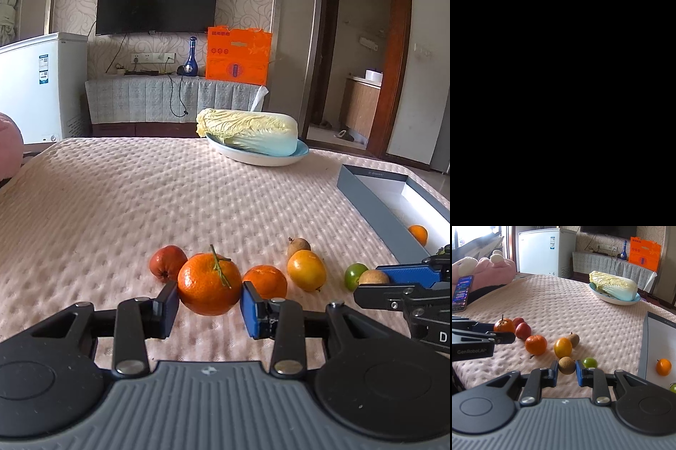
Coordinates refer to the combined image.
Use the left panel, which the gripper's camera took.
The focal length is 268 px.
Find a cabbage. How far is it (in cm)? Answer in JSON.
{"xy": [246, 130], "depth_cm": 46.7}
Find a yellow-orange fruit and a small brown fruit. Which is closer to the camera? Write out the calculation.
Yellow-orange fruit: at (306, 270), depth ≈ 21.8 cm
Small brown fruit: at (298, 245), depth ≈ 25.0 cm
Comparison: 21.8 < 25.0
Answer: yellow-orange fruit
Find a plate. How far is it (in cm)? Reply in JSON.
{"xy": [257, 157], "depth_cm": 43.5}
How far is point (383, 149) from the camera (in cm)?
230.7
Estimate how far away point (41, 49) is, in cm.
113.3
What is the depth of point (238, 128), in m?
0.470
